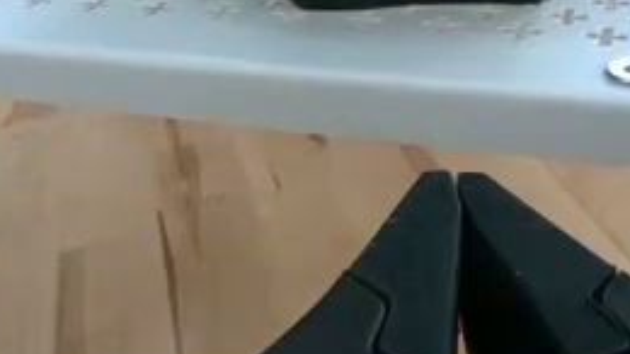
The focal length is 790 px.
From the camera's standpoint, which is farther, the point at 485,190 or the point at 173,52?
the point at 173,52

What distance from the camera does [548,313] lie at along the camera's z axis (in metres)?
0.068

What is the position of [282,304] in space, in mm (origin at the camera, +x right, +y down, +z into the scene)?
(-12, 48, 314)

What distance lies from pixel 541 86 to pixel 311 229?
0.744ft

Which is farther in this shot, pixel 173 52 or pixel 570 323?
pixel 173 52

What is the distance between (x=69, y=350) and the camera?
12.22 inches

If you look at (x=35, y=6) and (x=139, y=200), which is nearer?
(x=35, y=6)

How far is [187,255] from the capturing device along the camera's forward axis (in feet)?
1.133

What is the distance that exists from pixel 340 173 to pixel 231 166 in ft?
0.185

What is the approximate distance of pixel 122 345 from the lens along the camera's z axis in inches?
12.16

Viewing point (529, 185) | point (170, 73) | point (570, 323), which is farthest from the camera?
point (529, 185)

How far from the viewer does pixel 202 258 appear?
13.55 inches

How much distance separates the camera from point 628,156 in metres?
0.127

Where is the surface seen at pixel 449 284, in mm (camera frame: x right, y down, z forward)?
(13, 10, 73)

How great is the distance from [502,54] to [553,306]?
0.262 feet

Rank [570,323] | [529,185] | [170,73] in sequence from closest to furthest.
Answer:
1. [570,323]
2. [170,73]
3. [529,185]

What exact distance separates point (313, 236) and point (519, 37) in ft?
0.690

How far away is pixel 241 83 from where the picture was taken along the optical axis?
150mm

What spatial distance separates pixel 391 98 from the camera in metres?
0.139

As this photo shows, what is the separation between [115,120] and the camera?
0.448m

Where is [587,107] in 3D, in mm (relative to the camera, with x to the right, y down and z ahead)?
(45, -11, 126)

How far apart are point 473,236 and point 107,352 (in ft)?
0.802

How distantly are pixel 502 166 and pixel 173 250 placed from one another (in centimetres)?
15.5
